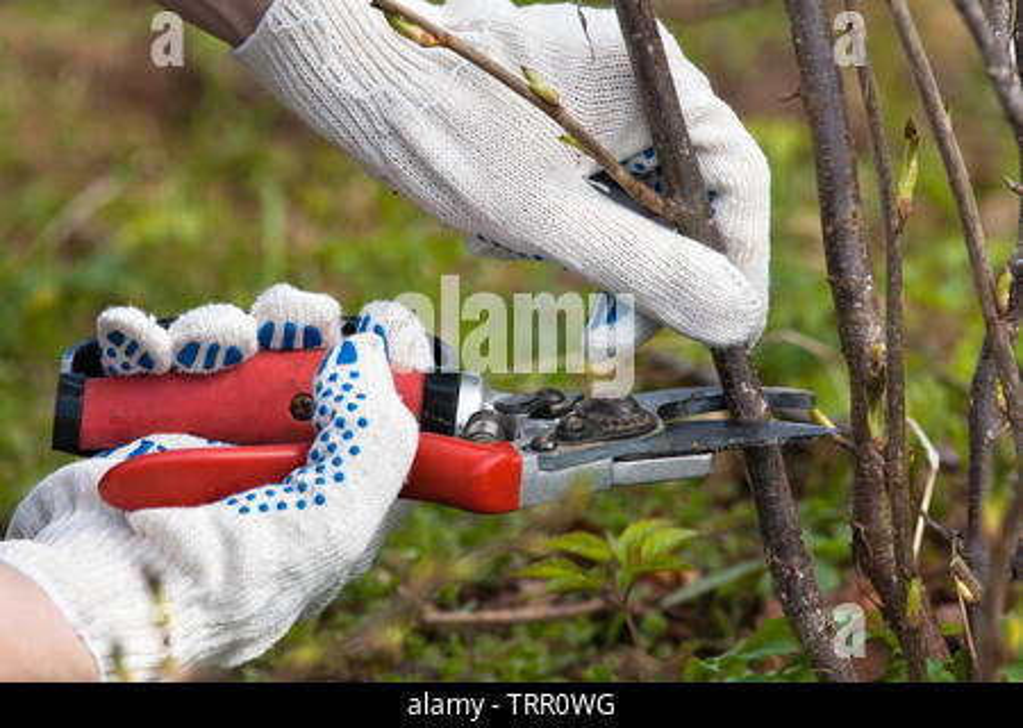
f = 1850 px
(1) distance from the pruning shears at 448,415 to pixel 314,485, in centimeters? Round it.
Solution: 5
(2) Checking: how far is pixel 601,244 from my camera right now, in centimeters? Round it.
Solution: 50
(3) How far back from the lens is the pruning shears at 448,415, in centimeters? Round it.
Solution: 51
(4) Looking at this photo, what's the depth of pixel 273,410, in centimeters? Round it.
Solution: 51
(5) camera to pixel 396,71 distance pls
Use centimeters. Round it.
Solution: 51
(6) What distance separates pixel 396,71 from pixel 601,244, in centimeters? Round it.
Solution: 7
